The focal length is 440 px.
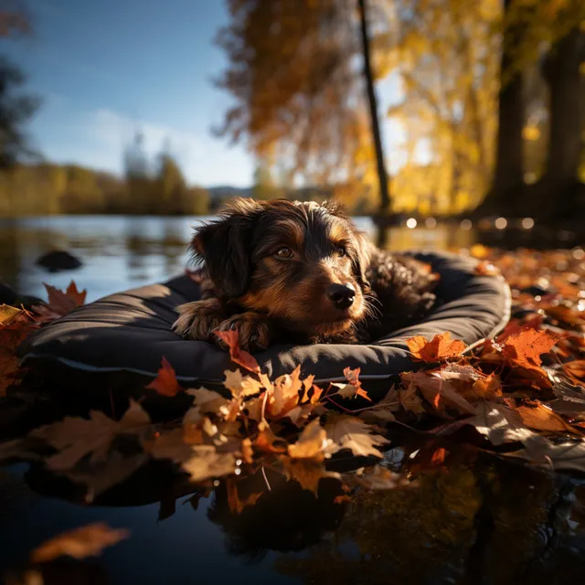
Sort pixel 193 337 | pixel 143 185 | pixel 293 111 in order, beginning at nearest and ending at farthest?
1. pixel 193 337
2. pixel 293 111
3. pixel 143 185

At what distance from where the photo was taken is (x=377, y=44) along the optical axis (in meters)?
19.6

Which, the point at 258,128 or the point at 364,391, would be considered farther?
the point at 258,128

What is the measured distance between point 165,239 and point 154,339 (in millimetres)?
13246

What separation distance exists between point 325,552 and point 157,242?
13.2 metres

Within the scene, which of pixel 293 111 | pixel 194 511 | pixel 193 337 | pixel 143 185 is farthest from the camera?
pixel 143 185

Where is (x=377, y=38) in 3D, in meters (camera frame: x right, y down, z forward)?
(3.70, -11.10, 19.45)

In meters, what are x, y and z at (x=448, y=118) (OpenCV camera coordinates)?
(10.13, -11.31, 28.89)

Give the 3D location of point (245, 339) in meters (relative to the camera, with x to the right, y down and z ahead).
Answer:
(-0.26, 0.26, 2.46)

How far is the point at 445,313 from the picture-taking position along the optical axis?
335 centimetres

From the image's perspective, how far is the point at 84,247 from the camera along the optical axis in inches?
443

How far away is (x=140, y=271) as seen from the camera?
745 cm

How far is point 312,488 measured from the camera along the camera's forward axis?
5.37ft

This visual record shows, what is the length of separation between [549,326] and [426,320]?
118cm

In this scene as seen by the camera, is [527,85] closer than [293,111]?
No

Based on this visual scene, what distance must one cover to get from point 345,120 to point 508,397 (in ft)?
67.3

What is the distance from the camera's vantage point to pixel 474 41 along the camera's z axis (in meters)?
22.5

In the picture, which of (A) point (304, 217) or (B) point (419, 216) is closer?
(A) point (304, 217)

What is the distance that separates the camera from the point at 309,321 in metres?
2.62

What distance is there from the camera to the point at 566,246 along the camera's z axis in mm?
10875

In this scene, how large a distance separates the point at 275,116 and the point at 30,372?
2001 centimetres

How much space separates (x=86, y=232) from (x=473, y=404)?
18.7 meters

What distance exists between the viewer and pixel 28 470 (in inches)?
65.4
